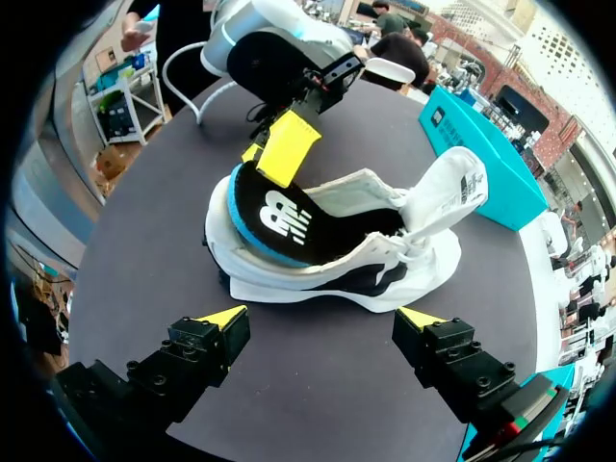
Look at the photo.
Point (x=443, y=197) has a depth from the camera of 5.5 inches.
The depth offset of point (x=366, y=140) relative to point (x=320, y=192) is 8.3 inches.
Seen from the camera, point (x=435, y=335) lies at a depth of 2.5 inches.
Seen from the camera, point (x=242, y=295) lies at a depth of 7.3 inches.
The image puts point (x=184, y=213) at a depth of 8.7 inches.
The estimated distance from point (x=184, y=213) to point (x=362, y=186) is 8.8 inches.
